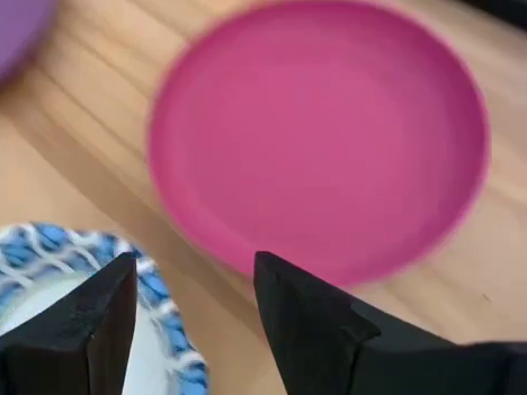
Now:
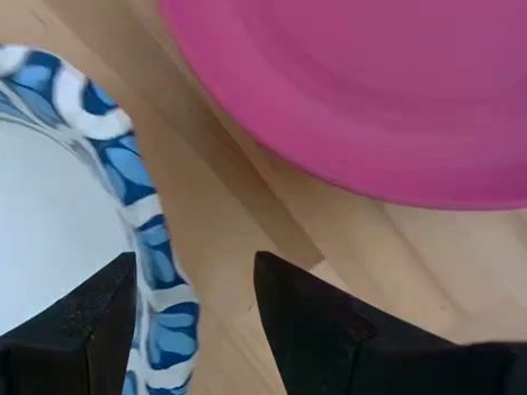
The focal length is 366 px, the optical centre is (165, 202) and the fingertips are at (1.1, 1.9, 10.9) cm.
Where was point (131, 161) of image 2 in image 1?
[160, 280]
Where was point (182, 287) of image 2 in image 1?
[196, 351]
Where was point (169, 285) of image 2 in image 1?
[188, 350]
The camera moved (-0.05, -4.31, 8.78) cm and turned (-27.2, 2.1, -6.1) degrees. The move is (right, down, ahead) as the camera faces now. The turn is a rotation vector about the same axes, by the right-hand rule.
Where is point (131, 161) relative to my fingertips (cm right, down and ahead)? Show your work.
Match in image 1: (160, 280)
Lens distortion: small
Without the rotation = (160, 280) rotated by (27.2, -2.1, 6.1) degrees = (147, 101)
Shift in y = 101 - 161 = -60 px
Pixels from centre = 101 - 202 = -101 px
Depth = (focal length × move down - pixels from centre × move ahead) / shift = (366 × (-4.31) - (-101) × 8.78) / (-60) = (-1577.46 - (-886.78)) / (-60) = -690.68 / (-60) = 11.5 cm
Right of the camera = (x - centre x) × depth / focal length = (131 - 165) × 11.5 / 366 = -1.1 cm
Down from the camera = (y - centre y) × depth / focal length = (161 - 202) × 11.5 / 366 = -1.3 cm
From the fingertips = (right, down, depth) - fingertips = (-1.1, -1.3, 11.5) - (1.1, 1.9, 10.9) = (-2.2, -3.2, 0.6) cm
Is that point where the fingertips would close? no
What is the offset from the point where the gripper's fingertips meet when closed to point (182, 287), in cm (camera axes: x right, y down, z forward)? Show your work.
Match in image 1: (196, 351)
Lens distortion: small
Without the rotation = (196, 351) rotated by (27.2, -2.1, 6.1) degrees = (175, 171)
Shift in y = 171 - 287 = -116 px
Pixels from centre = 171 - 202 = -31 px
Depth = (focal length × move down - pixels from centre × move ahead) / shift = (366 × (-4.31) - (-31) × 8.78) / (-116) = (-1577.46 - (-272.18)) / (-116) = -1305.28 / (-116) = 11.3 cm
Right of the camera = (x - centre x) × depth / focal length = (182 - 165) × 11.3 / 366 = 0.5 cm
Down from the camera = (y - centre y) × depth / focal length = (287 - 202) × 11.3 / 366 = 2.6 cm
From the fingertips = (right, down, depth) - fingertips = (0.5, 2.6, 11.3) - (1.1, 1.9, 10.9) = (-0.6, 0.7, 0.4) cm
Is that point where the fingertips would close? yes
